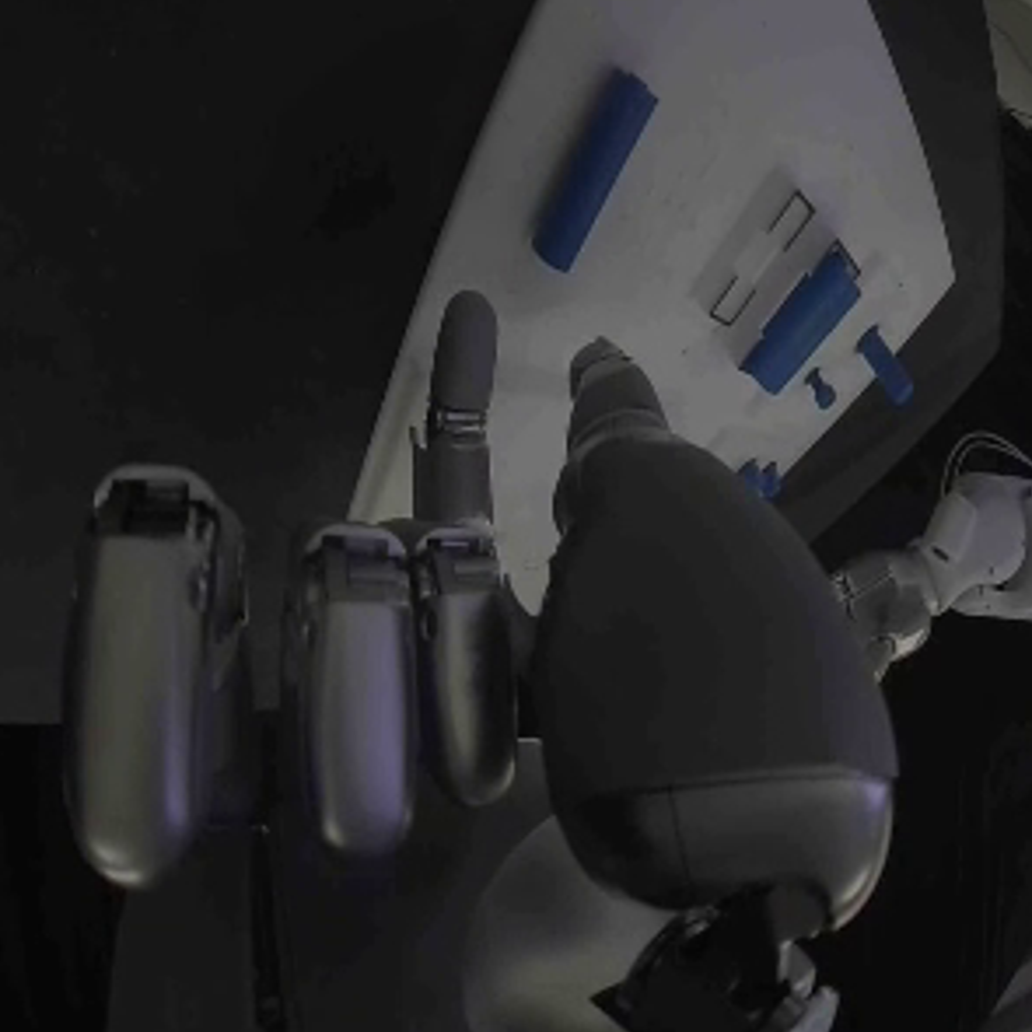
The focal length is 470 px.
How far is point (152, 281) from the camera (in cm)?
11.1
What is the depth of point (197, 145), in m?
0.093
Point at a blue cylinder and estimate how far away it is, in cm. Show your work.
Pixel: (624, 110)
Edges: (546, 263), (639, 79)
Apparent size = √((639 − 546)² + (263 − 79)²) = 206 px
True size ≈ 5.1 cm
Distance = focal length × true size / apparent size = 470 × 5.1 / 206 = 11.6 cm
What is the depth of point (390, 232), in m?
0.132
